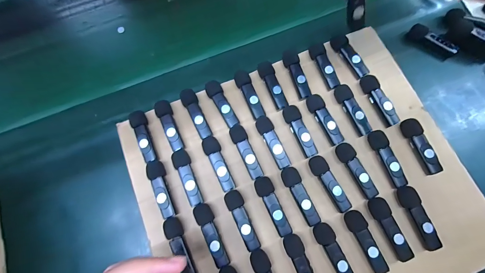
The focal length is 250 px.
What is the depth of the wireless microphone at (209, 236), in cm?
26.3
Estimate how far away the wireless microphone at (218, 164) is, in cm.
28.3
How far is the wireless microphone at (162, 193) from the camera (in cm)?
27.5
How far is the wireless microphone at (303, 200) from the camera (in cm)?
27.3
